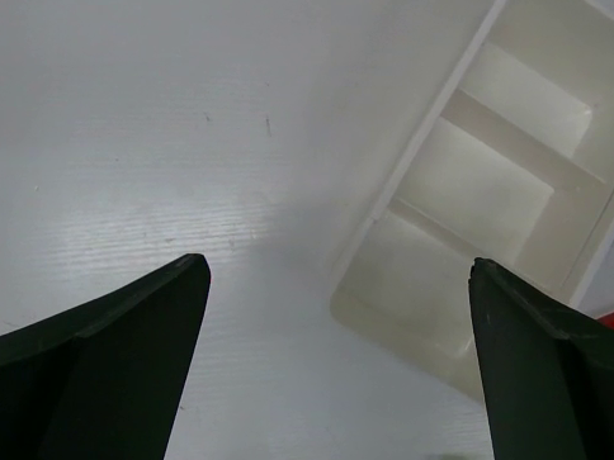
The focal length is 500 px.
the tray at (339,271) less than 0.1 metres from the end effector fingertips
No.
